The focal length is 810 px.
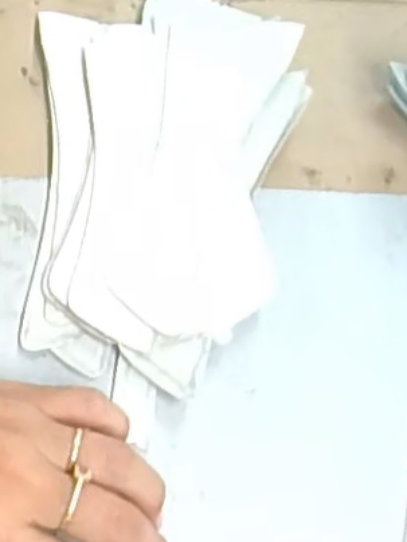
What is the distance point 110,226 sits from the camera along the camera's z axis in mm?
359

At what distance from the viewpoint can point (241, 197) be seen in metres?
0.37

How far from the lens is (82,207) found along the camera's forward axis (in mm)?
365

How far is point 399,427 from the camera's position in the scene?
1.173 ft

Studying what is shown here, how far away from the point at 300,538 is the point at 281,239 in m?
0.13

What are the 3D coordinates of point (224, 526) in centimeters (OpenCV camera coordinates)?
(0.8, 10.2, 34.1)

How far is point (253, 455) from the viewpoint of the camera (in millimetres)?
351

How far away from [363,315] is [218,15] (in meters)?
0.16

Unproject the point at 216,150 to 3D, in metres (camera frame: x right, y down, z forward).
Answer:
(0.006, -0.056, 0.371)

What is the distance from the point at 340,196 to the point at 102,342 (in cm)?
13.2

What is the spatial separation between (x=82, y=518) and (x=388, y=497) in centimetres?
13.1

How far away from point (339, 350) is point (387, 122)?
0.395ft

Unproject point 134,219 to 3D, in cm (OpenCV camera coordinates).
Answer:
(-3.1, -2.3, 36.0)

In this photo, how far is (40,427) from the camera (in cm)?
30.5

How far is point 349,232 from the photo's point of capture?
384 mm

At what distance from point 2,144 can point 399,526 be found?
24.0 centimetres

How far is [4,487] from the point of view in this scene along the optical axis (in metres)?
0.28

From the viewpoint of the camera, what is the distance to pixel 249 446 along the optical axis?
353 mm
